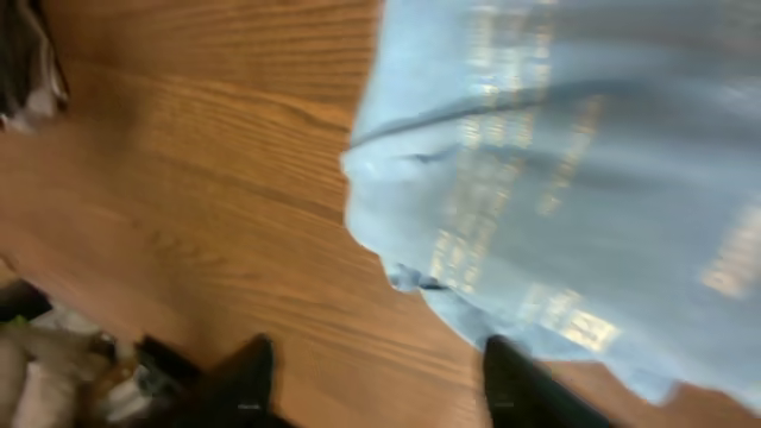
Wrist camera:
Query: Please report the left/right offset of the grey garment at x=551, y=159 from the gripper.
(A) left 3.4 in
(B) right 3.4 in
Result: (B)
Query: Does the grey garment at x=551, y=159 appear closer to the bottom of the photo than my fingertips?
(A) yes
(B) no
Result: (B)
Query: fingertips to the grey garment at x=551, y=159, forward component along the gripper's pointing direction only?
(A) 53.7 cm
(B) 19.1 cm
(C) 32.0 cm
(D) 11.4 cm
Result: (D)
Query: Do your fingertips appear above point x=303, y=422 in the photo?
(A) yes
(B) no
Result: (A)
